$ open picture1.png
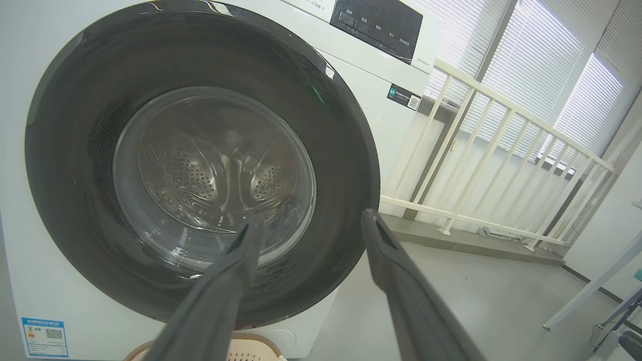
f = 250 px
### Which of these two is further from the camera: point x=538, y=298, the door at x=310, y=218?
point x=538, y=298

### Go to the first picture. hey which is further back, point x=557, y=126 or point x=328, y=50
point x=557, y=126

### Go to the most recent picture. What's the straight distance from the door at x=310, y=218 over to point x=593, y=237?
10.2 feet

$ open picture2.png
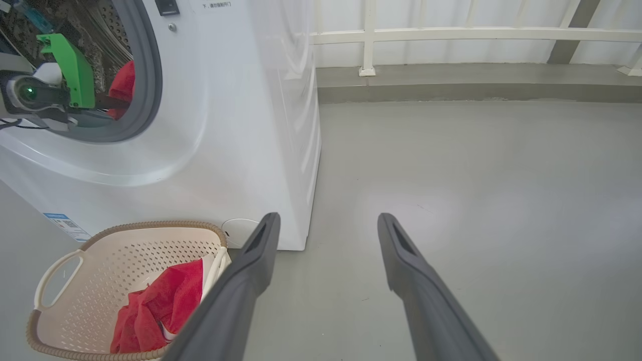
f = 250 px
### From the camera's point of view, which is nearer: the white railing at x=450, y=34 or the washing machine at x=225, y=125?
the washing machine

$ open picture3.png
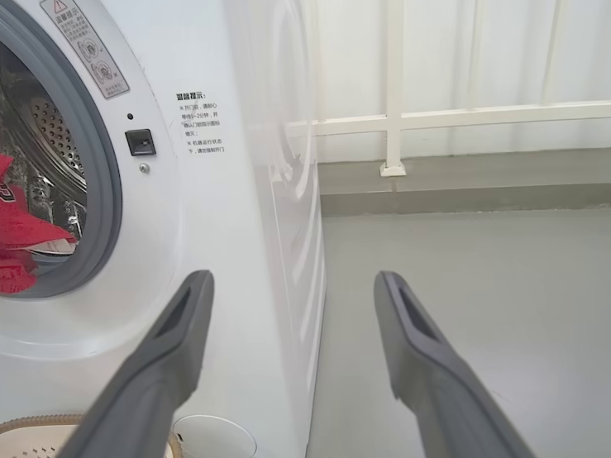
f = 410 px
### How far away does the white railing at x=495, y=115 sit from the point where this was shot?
3.9 feet

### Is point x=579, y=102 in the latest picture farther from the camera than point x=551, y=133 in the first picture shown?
no

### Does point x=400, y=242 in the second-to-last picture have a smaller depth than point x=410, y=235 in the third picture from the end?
yes

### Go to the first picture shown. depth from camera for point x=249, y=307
1.5 feet

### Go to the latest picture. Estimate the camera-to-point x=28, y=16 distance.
1.0 feet

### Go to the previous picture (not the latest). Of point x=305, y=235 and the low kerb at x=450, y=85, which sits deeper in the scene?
the low kerb at x=450, y=85

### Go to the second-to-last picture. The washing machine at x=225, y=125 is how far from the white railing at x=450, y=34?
3.7 feet

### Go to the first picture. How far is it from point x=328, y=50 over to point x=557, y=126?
8.2 feet

